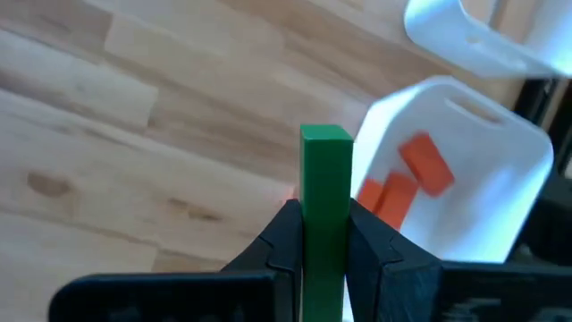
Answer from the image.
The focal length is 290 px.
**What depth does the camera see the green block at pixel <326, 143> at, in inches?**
3.1

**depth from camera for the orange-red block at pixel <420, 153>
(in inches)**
11.5

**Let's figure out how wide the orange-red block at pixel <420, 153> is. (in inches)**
1.3

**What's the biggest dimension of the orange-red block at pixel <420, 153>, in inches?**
2.5

